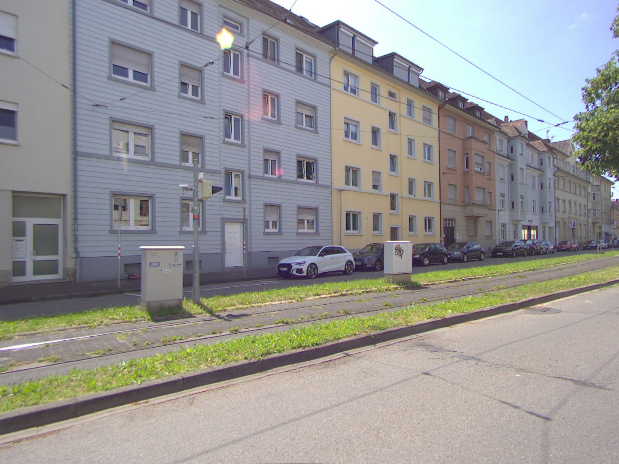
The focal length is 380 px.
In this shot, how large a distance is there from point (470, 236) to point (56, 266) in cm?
3608

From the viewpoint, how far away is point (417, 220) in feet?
105

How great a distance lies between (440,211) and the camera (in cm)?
3502

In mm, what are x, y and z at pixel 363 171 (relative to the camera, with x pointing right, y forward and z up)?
(3793, 27099, 4145)

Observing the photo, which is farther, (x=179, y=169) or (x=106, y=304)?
(x=179, y=169)

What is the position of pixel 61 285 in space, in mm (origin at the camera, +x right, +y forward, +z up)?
(-8632, 13002, -1791)

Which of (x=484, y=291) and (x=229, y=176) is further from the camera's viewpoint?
(x=229, y=176)

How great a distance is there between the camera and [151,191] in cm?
1644

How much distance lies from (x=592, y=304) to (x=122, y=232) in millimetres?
15806

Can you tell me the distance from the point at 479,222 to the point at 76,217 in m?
37.8

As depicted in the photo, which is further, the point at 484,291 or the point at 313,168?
the point at 313,168

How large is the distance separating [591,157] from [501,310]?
992 inches

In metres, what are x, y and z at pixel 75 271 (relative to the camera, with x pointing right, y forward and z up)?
(-8.86, 14.17, -1.44)

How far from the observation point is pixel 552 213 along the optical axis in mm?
61442

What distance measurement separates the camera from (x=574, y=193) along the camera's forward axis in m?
71.1

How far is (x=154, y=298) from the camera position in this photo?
8.19 meters

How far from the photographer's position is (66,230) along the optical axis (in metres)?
14.2

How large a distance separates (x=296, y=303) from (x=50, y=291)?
27.9 feet

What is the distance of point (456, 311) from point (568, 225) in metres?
74.8

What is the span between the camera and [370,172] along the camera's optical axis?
2796cm

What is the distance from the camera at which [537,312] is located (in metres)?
8.10

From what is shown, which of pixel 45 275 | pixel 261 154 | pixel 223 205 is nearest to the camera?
pixel 45 275

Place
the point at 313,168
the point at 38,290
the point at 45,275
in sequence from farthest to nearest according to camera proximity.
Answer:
the point at 313,168 → the point at 45,275 → the point at 38,290
